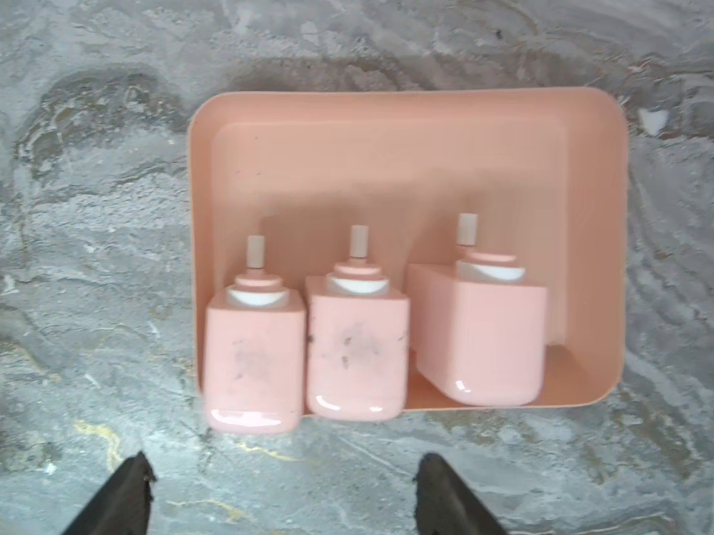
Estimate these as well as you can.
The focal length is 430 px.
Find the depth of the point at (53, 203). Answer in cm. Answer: The camera is separated from the point at (53, 203) by 25.9cm.
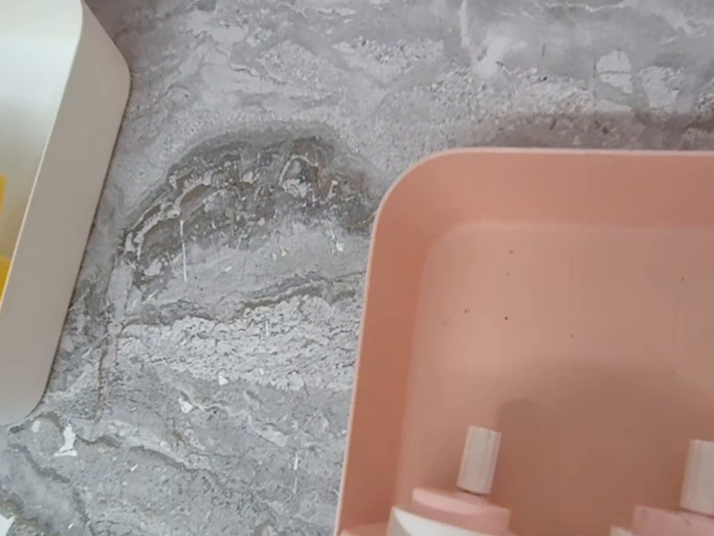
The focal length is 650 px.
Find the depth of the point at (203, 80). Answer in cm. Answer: The camera is separated from the point at (203, 80) by 30.7cm.
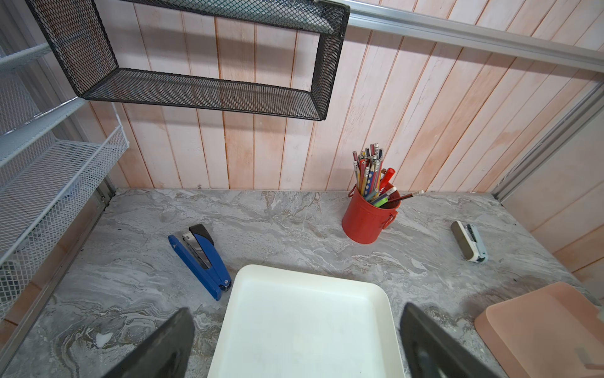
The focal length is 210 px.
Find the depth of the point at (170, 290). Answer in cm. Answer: The camera is separated from the point at (170, 290) by 36.3cm.
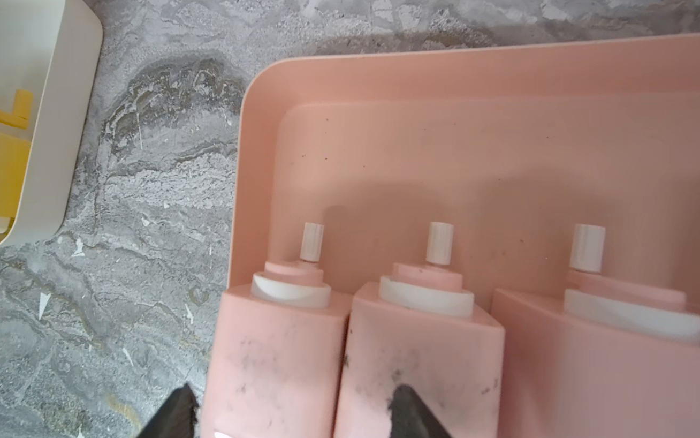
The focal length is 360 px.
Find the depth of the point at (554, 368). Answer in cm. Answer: The camera is separated from the point at (554, 368) by 13.2cm.
